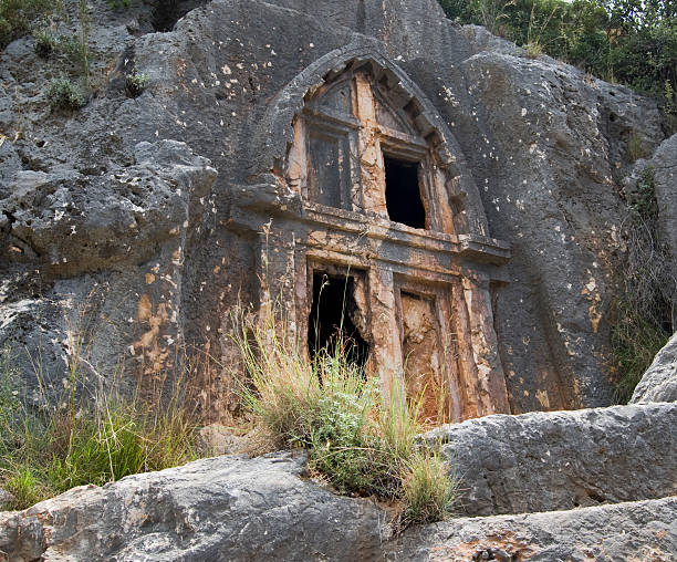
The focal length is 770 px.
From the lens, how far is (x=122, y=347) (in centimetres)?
468

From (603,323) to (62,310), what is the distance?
15.6 ft

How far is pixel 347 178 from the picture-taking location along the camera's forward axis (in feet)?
24.0

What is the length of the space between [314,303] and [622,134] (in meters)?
3.88

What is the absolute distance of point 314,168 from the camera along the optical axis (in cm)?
726

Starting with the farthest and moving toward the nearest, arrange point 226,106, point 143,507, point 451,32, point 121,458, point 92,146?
point 451,32 > point 226,106 > point 92,146 > point 121,458 > point 143,507

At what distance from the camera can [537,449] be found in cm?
334

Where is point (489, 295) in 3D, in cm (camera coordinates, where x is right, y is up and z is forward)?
(143, -14, 731)

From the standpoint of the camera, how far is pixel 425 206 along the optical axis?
7.78m

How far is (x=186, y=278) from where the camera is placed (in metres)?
5.71

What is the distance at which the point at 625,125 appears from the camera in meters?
8.52

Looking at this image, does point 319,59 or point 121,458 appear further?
point 319,59

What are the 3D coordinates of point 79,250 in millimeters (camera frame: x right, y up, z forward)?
(-1606, 188, 4770)

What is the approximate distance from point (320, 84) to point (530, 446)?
15.9 feet

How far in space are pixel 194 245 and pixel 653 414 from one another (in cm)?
352

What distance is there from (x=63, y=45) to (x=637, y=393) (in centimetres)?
550

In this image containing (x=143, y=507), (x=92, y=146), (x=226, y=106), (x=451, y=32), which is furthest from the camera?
(x=451, y=32)

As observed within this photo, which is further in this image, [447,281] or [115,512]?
[447,281]

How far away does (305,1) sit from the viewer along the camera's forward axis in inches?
310

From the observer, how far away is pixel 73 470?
140 inches

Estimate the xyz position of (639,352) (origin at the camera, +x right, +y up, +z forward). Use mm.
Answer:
(2663, -630, 6809)

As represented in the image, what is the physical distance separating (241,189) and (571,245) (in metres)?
3.16

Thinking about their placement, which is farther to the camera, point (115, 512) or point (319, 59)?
point (319, 59)
